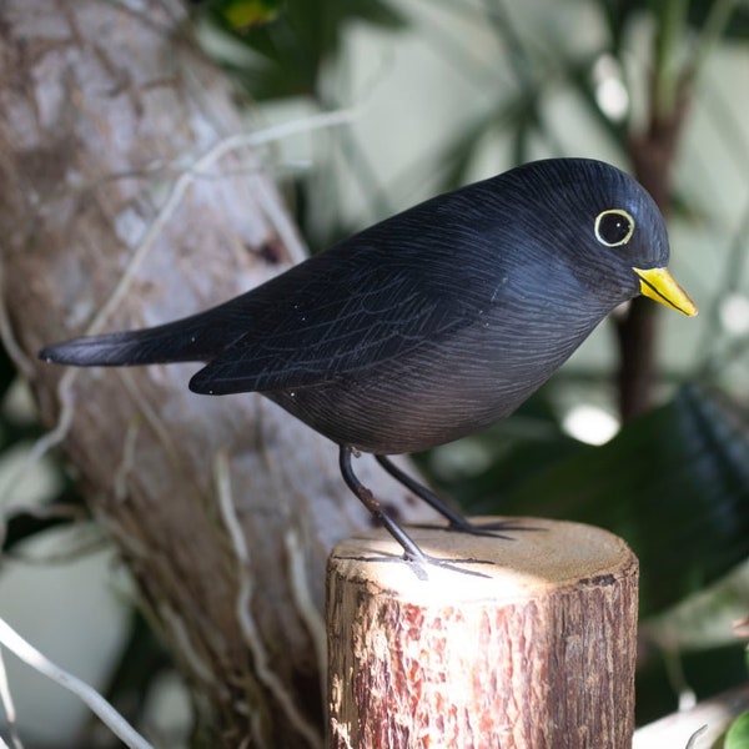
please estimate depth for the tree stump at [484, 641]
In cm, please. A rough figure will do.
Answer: 39 centimeters
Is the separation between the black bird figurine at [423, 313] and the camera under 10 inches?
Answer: No
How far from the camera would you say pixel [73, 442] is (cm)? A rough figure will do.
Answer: 53 centimeters
